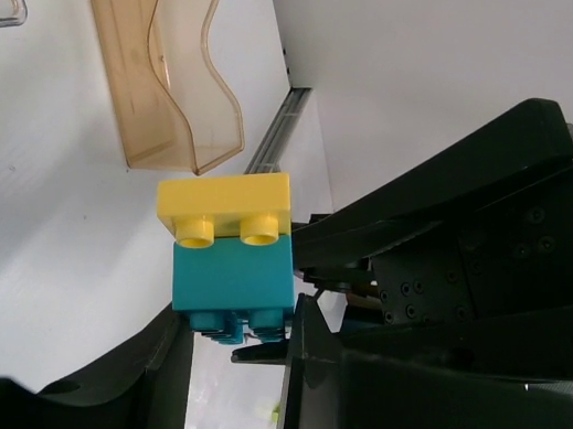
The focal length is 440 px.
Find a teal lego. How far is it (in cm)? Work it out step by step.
Location: (232, 285)
Endpoints: (174, 293), (294, 289)
Apparent size = √((294 - 174)² + (293 - 289)²) = 120 px
Real size ≈ 3.4 cm
Distance = focal length · real size / apparent size = 440 · 3.4 / 120 = 12.5 cm
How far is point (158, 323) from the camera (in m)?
0.123
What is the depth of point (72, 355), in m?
0.302
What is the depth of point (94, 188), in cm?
30.4
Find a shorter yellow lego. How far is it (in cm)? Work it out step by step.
Location: (247, 206)
Endpoints: (158, 215), (289, 208)
Apparent size = √((289 - 158)² + (215 - 208)²) = 131 px
Real size ≈ 3.4 cm
Distance = focal length · real size / apparent size = 440 · 3.4 / 131 = 11.4 cm
